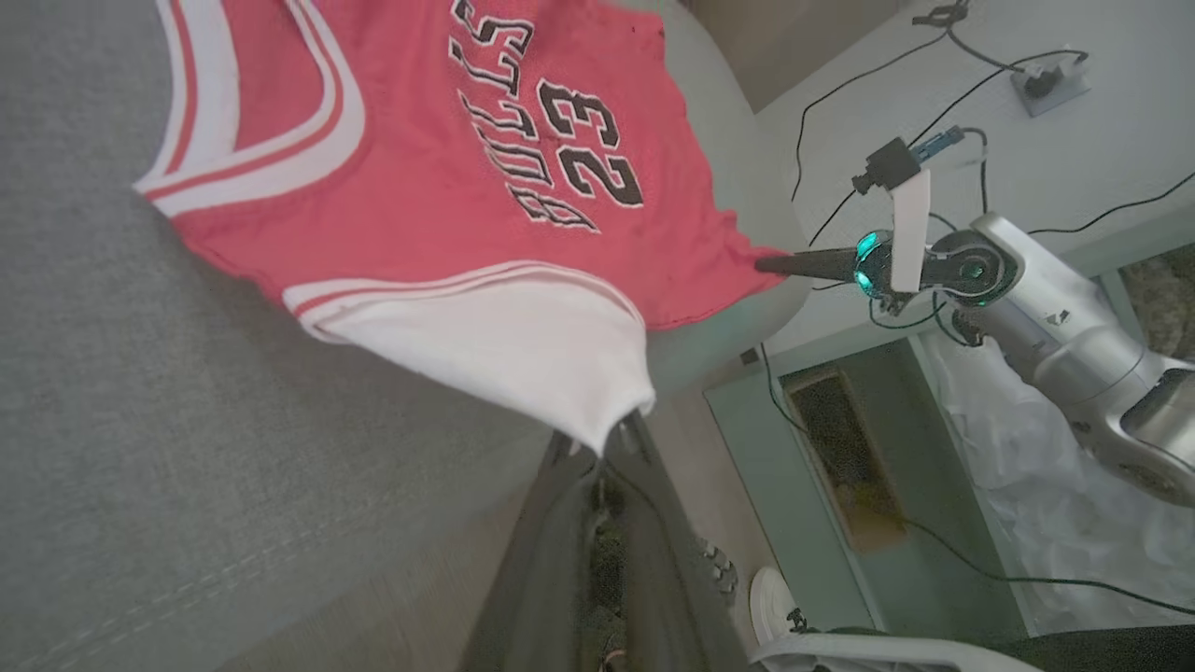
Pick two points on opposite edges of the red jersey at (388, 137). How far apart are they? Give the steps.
True size ≈ 39.8 cm
Endpoints: (170, 50), (765, 288)
Size in the image = sqrt((765 - 170)^2 + (288 - 50)^2) = 641 px
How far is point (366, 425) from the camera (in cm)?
19.4
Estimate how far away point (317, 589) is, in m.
0.191
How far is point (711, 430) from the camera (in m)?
1.072
